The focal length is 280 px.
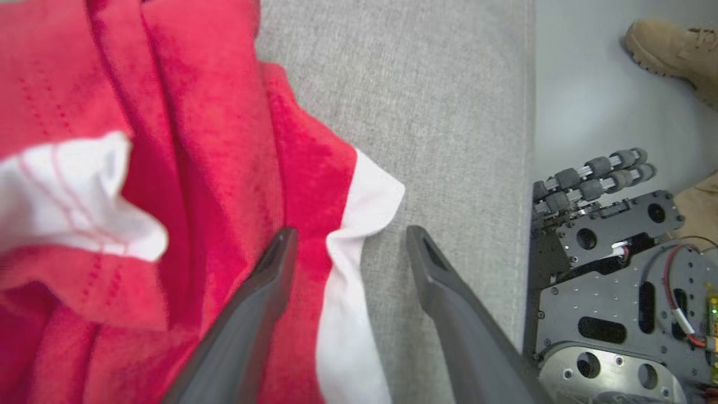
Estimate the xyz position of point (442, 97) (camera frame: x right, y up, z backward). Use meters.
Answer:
(0.042, 0.047, -0.134)

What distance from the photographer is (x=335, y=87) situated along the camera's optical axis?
124mm

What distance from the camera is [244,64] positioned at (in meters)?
0.09

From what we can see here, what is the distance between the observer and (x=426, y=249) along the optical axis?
0.289ft

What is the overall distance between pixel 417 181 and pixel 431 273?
51mm

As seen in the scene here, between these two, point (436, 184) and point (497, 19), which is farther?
point (497, 19)

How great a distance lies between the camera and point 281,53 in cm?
12.3

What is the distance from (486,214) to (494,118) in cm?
5.0

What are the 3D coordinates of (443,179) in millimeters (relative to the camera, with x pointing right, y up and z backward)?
(39, 6, -124)

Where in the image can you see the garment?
[185, 141]

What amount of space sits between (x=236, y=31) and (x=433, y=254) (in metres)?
0.09

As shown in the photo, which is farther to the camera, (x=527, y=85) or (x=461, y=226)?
(x=527, y=85)

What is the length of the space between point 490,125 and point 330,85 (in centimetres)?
8.0

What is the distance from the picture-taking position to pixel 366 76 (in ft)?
0.42

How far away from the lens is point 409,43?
138mm

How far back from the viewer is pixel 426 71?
0.445 ft

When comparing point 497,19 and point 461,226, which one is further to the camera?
point 497,19

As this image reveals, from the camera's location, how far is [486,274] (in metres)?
0.12
